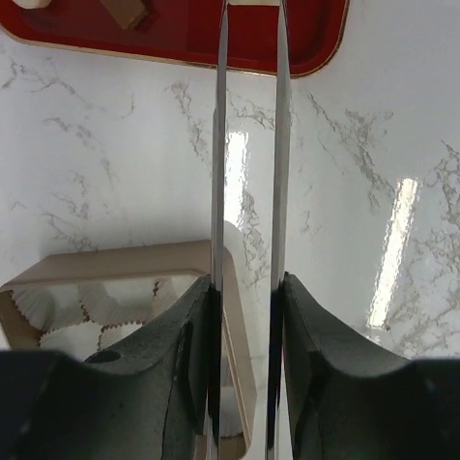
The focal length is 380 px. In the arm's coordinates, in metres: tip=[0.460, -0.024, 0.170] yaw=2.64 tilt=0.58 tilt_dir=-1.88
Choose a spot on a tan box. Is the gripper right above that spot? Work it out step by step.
Tan box: at (188, 258)
Spot straight below the gripper: (274, 196)
Error right in the image ≈ -0.061 m
Error up in the image ≈ -0.041 m
Image right, in the arm's axes = (cos(yaw), sin(yaw)) = (cos(2.64), sin(2.64)) = (-0.877, 0.481)
Image up, in the arm's axes = (-sin(yaw), cos(yaw)) = (-0.481, -0.877)
Move = error right × image right + error up × image up = -0.061 × (-0.877, 0.481) + (-0.041) × (-0.481, -0.877) = (0.073, 0.007) m
New position = tip + move = (0.460, -0.024) + (0.073, 0.007) = (0.533, -0.017) m
Distance to move = √(0.073² + 0.007²) = 0.073 m
Lined up (within 0.02 m)? 0.073 ≥ 0.02, so no
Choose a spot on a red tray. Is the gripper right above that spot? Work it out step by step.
Red tray: at (180, 33)
Spot straight below the gripper: (274, 196)
Error right in the image ≈ -0.066 m
Error up in the image ≈ 0.116 m
Image right, in the arm's axes = (cos(yaw), sin(yaw)) = (cos(2.64), sin(2.64)) = (-0.877, 0.481)
Image up, in the arm's axes = (-sin(yaw), cos(yaw)) = (-0.481, -0.877)
Move = error right × image right + error up × image up = -0.066 × (-0.877, 0.481) + 0.116 × (-0.481, -0.877) = (0.002, -0.133) m
New position = tip + move = (0.460, -0.024) + (0.002, -0.133) = (0.462, -0.157) m
Distance to move = √(0.002² + (-0.133)²) = 0.133 m
Lined up (within 0.02 m)? 0.133 ≥ 0.02, so no
